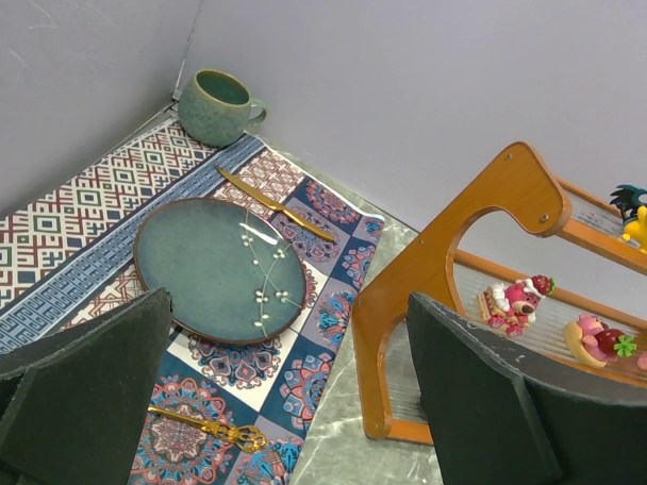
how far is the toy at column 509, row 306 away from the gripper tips It measures 14 in.
